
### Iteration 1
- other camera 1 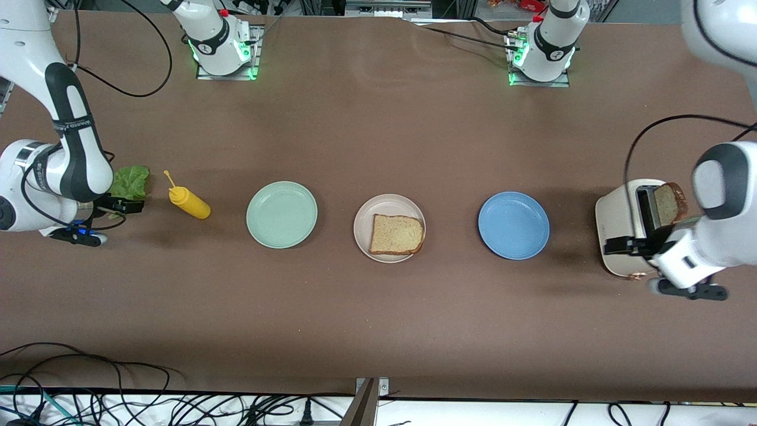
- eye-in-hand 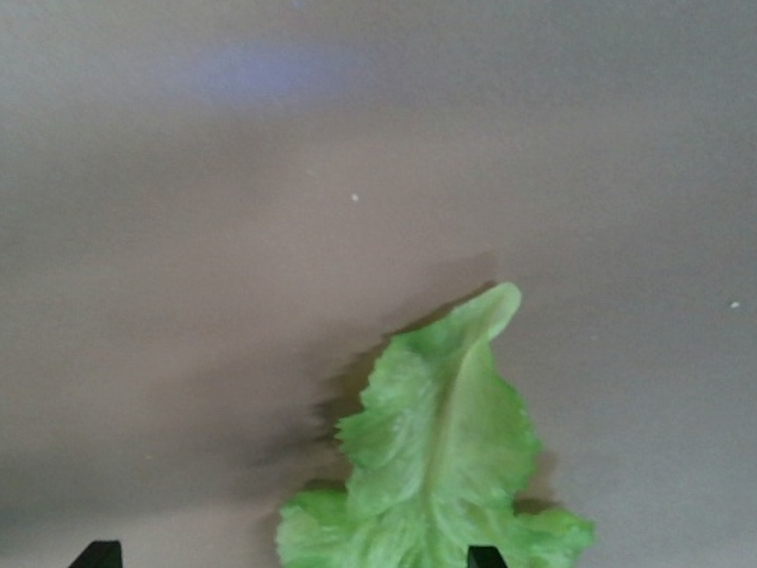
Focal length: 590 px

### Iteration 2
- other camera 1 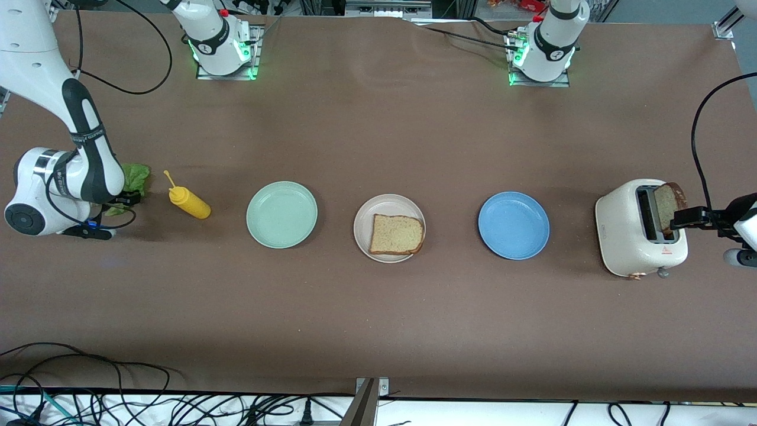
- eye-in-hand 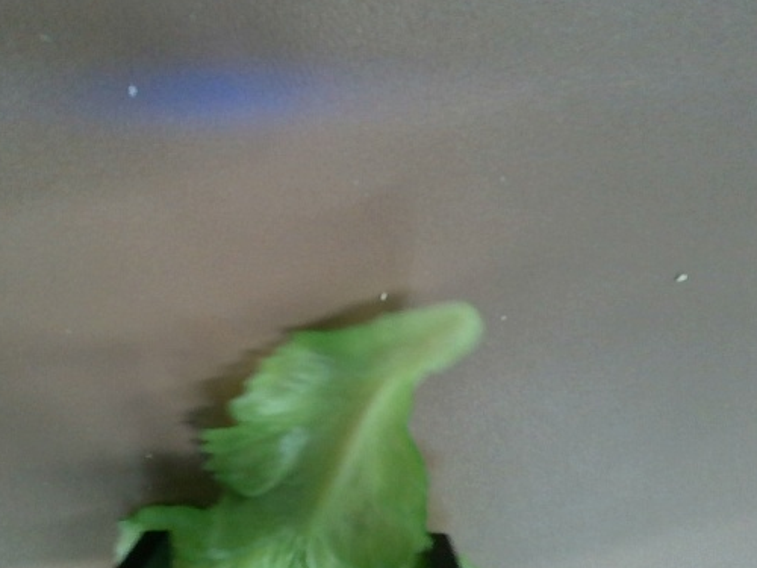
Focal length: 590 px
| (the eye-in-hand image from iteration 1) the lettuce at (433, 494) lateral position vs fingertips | 4.3 cm right |
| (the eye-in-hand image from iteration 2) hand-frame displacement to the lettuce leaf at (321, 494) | 0.7 cm right / 2.8 cm up / 2.4 cm back |
